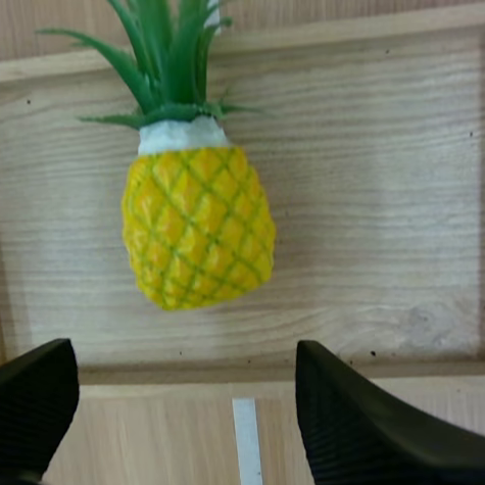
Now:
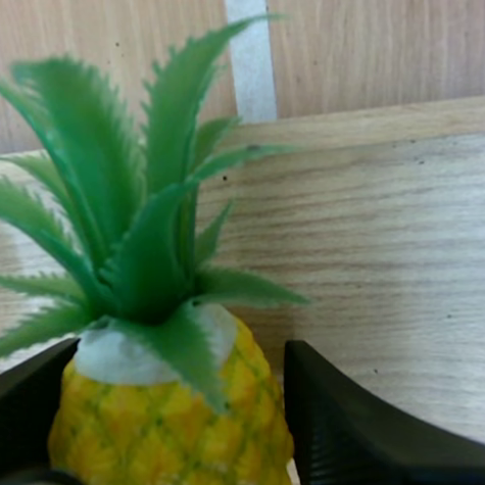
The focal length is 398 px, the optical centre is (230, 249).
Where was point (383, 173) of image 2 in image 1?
[285, 75]
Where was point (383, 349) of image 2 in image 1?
[290, 196]
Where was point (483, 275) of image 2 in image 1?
[349, 140]
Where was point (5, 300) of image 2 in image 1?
[27, 175]
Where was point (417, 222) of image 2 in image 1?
[307, 106]
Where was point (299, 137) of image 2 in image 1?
[230, 43]
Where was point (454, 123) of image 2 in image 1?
[317, 33]
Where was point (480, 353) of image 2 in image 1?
[351, 195]
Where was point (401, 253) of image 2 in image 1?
[298, 128]
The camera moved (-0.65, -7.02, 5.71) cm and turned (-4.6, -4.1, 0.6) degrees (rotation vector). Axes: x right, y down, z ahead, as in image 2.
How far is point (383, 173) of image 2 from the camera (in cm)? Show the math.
In image 1: (285, 75)
Lens distortion: small
Without the rotation = (285, 75) rotated by (4.6, 4.1, -0.6) degrees = (315, 32)
Disparity in y = 32 - 173 = -141 px
Pixels from centre = 32 - 249 = -217 px
Depth = (focal length * move down - pixels from centre * move ahead) / disparity = (398 * (-7.02) - (-217) * 5.71) / (-141) = (-2793.96 - (-1239.07)) / (-141) = -1554.89 / (-141) = 11.0 cm
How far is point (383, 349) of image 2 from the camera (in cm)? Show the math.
In image 1: (290, 196)
Lens distortion: small
Without the rotation = (290, 196) rotated by (4.6, 4.1, -0.6) degrees = (320, 161)
Disparity in y = 161 - 349 = -188 px
Pixels from centre = 161 - 249 = -88 px
Depth = (focal length * move down - pixels from centre * move ahead) / disparity = (398 * (-7.02) - (-88) * 5.71) / (-188) = (-2793.96 - (-502.48)) / (-188) = -2291.48 / (-188) = 12.2 cm
